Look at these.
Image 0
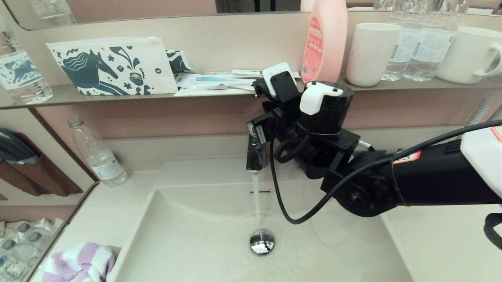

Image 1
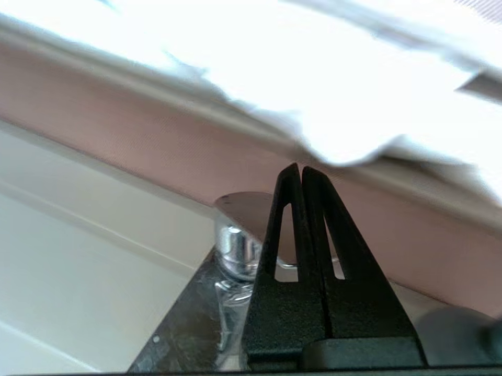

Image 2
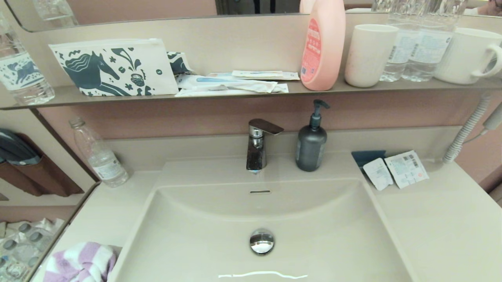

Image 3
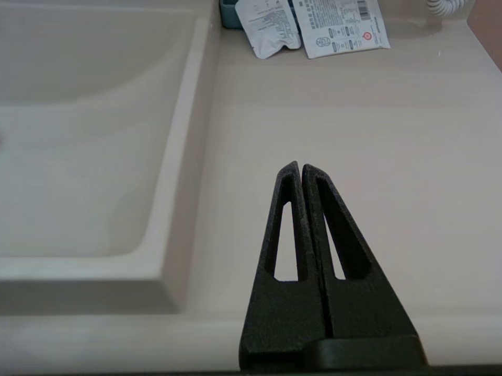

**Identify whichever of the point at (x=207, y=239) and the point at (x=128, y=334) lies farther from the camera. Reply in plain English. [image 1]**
The point at (x=207, y=239) is farther.

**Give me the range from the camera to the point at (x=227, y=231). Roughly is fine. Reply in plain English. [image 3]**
Roughly 29 centimetres from the viewpoint.

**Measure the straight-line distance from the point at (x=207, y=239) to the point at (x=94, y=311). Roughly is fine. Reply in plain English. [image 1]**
Around 12 centimetres, point to point.

